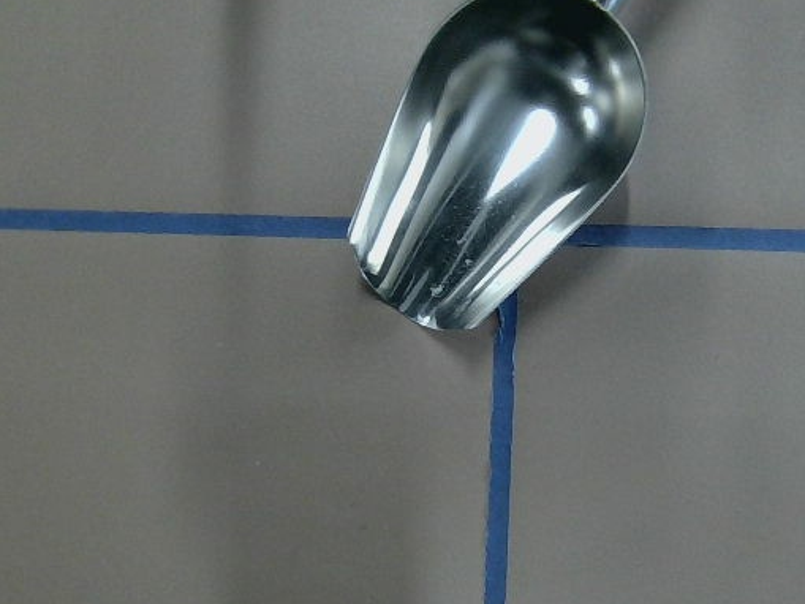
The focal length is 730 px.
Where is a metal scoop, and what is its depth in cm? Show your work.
Location: (514, 132)
Edge pixels: (401, 101), (610, 191)
Size in pixels = sqrt((610 - 401)**2 + (191 - 101)**2) = 228 px
Actual size ~ 9.5 cm
Depth = focal length * actual size / size in pixels = 730 * 9.5 / 228 = 30.4 cm
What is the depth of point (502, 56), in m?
0.31
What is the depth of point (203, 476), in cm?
34.2
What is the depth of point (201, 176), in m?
0.34
